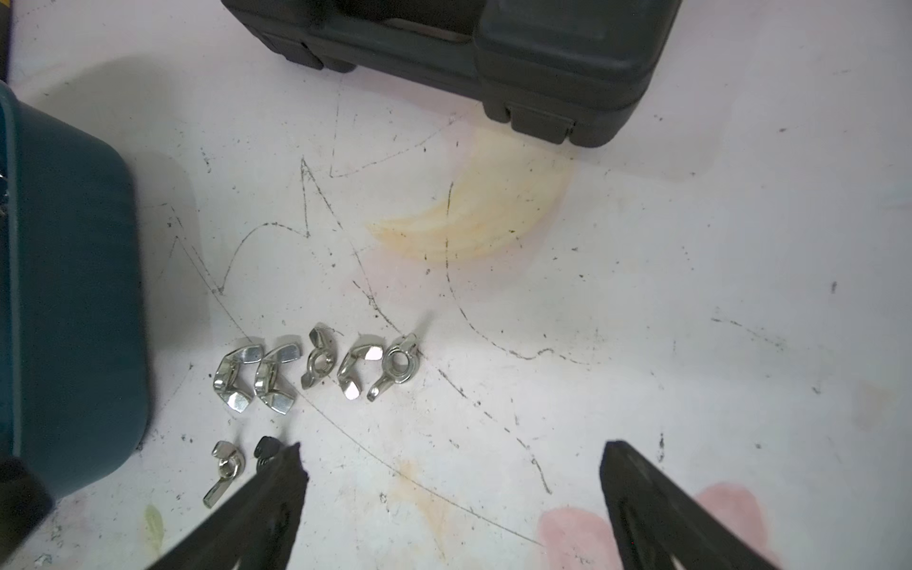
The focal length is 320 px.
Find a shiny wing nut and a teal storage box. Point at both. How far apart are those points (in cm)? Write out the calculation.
Shiny wing nut: at (248, 355), depth ≈ 19.7 cm
Teal storage box: at (74, 383), depth ≈ 17.3 cm
Offset across the image ≈ 8.0 cm
Depth offset = 19.7 - 17.3 = 2.4 cm
Distance = √(offset across the image² + depth offset²) = √(8.0² + 2.4²) = 8.4 cm
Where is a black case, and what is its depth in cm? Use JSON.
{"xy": [555, 62], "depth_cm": 12.2}
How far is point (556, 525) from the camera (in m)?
0.161
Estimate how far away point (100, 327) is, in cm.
19.1
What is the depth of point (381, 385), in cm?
17.1
